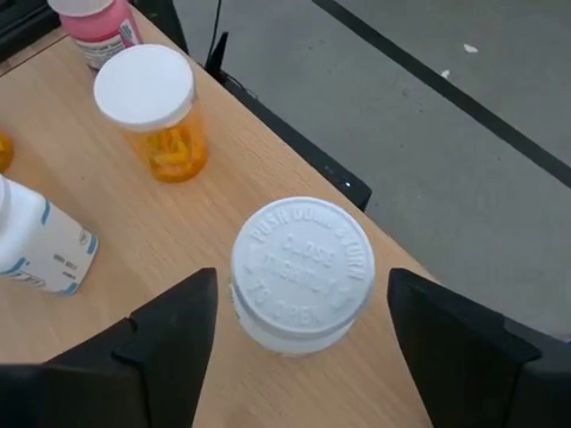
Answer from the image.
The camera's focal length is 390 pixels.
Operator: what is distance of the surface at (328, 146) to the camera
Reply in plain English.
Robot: Roughly 52.2 inches.
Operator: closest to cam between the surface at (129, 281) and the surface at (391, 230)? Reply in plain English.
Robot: That would be the surface at (129, 281).
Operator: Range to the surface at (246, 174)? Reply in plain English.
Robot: It's roughly 9.1 inches from the lens.
